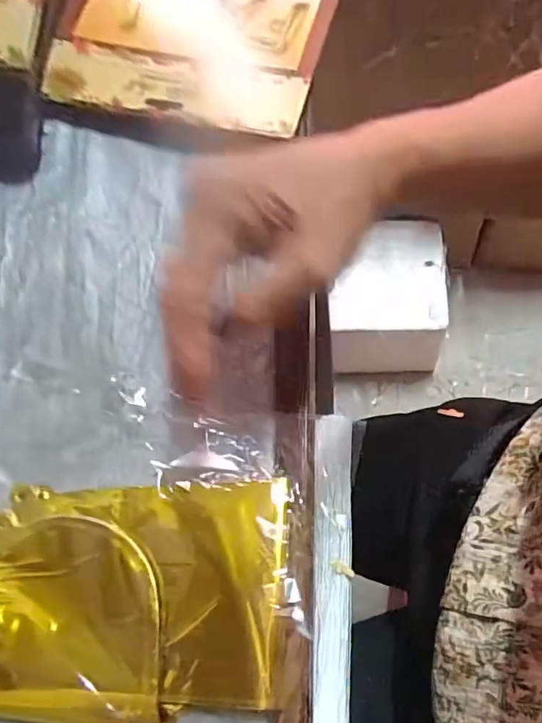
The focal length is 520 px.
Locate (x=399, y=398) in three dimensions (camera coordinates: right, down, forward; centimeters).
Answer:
(28.0, 10.2, 110.7)

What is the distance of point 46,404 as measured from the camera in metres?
0.377

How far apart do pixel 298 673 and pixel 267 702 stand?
2.2cm

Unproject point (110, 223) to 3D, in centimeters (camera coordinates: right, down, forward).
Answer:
(-10.2, -7.7, 43.8)

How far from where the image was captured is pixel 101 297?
410 millimetres

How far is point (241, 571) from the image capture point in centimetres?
28.1

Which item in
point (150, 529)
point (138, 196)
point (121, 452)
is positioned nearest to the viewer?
point (150, 529)

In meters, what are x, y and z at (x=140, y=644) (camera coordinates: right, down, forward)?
(-0.075, 0.166, 0.284)

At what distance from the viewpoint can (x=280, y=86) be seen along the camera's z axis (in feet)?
1.448

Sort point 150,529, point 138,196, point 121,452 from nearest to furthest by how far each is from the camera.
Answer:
point 150,529 → point 121,452 → point 138,196

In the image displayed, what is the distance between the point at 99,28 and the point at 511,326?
0.937m

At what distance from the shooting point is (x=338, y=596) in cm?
43.3

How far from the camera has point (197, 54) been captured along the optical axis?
0.476 m

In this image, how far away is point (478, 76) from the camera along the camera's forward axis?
2.864 ft

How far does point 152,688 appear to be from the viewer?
27.2 cm

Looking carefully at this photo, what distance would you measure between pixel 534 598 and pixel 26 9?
51.2 centimetres

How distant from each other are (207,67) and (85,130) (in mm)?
99

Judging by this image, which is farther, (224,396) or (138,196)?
(138,196)

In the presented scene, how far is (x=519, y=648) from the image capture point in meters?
0.270

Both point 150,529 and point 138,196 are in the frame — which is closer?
point 150,529

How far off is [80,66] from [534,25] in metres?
0.649

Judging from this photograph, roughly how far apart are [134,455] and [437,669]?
0.804 ft
